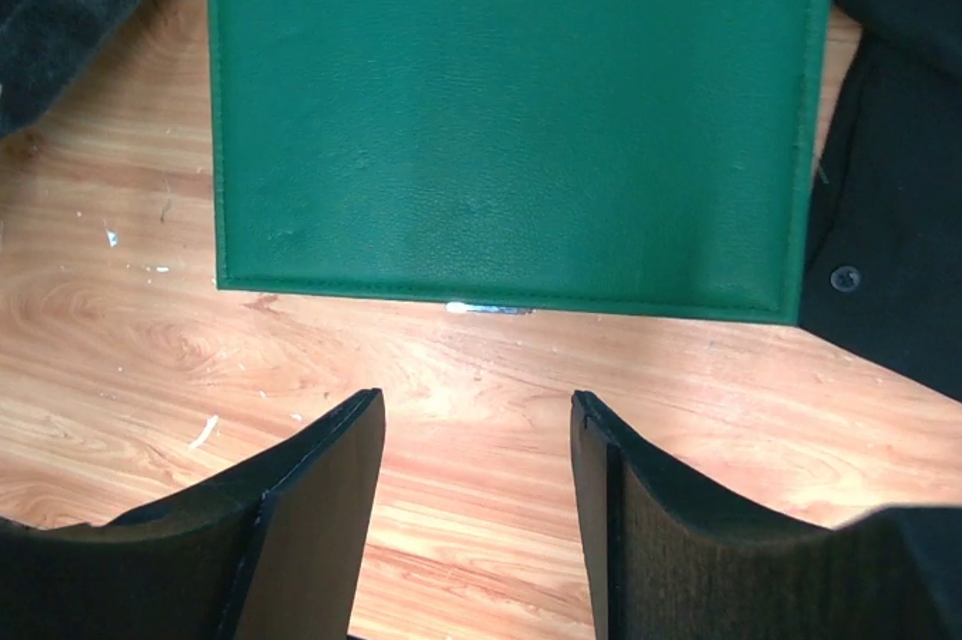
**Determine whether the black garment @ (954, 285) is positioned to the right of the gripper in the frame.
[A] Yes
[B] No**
[A]

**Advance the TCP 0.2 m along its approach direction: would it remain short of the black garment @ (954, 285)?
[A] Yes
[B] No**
[B]

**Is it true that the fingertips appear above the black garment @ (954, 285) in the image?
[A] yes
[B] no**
[B]

